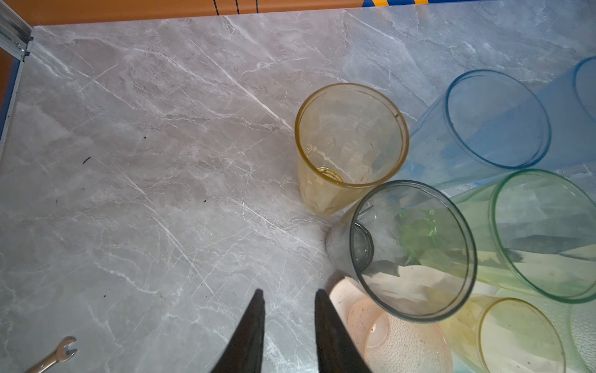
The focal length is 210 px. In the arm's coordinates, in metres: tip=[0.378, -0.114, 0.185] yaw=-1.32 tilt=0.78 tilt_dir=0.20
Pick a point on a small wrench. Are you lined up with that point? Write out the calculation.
Small wrench: at (63, 354)
Where the gripper would land if lowered straight down: (282, 273)
Gap right in the picture ≈ -0.239 m
Gap up in the picture ≈ -0.074 m
Picture right, in the arm's axes = (cos(yaw), sin(yaw)) = (cos(-1.32), sin(-1.32)) = (0.248, -0.969)
Picture up, in the arm's axes = (-sin(yaw), cos(yaw)) = (0.969, 0.248)
Move = gap right × picture right + gap up × picture up = -0.239 × (0.248, -0.969) + (-0.074) × (0.969, 0.248) = (-0.131, 0.213) m
New position = tip + move = (0.378, -0.114) + (-0.131, 0.213) = (0.247, 0.099) m
Length of the move = √((-0.131)² + 0.213²) = 0.250 m
Lined up (within 0.02 m)? 0.250 ≥ 0.02, so no
